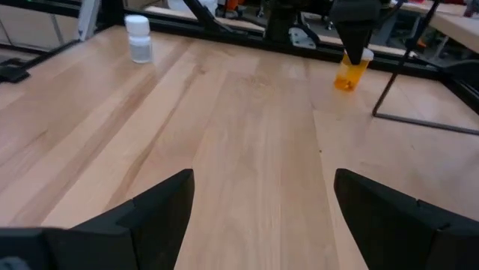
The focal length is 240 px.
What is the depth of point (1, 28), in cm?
185.7
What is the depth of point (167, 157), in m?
0.25
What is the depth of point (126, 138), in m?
0.27
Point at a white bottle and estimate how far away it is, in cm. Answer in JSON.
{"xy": [137, 22], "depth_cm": 36.4}
